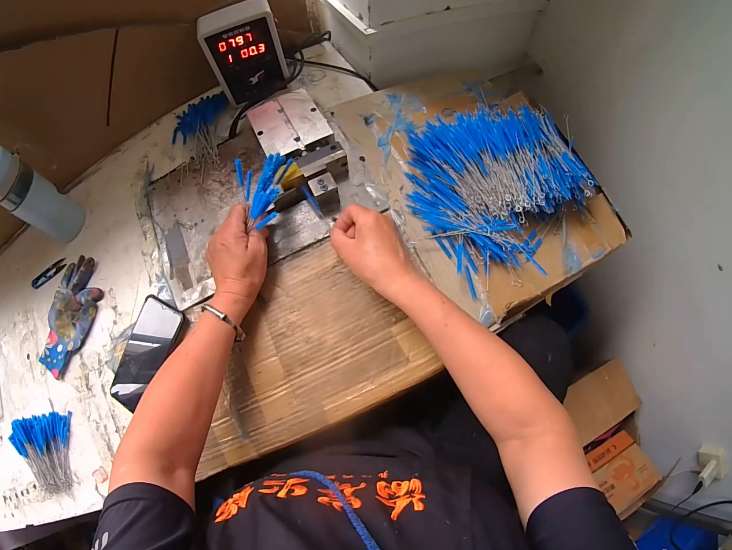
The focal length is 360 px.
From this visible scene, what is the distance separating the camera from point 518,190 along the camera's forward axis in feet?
1.384

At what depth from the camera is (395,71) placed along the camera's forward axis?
53.9cm

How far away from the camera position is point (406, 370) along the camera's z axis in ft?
1.373

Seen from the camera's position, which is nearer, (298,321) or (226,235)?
(226,235)

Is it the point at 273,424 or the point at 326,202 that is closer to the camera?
the point at 273,424

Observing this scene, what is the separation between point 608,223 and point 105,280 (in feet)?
2.620

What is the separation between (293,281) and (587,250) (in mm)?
436

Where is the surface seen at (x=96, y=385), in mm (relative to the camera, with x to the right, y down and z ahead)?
(-407, 162, 407)

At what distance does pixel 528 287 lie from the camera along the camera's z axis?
1.454 ft

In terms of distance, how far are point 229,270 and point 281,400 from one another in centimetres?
17.0

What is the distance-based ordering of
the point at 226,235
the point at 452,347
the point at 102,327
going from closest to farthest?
the point at 452,347
the point at 226,235
the point at 102,327

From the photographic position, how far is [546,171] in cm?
41.5

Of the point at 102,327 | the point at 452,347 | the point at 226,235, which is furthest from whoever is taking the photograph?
the point at 102,327

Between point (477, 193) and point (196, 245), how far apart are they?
38.7cm

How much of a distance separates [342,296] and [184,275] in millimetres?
221

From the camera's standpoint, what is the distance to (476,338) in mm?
338

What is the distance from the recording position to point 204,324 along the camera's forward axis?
1.170 feet

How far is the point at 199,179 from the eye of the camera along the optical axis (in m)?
0.486

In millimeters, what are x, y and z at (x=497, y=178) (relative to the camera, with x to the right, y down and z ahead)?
(173, -128, 436)

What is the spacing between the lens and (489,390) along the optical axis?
33.2cm

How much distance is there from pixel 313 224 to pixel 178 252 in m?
0.198

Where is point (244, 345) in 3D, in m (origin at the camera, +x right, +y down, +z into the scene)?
(-0.154, 0.087, 0.426)
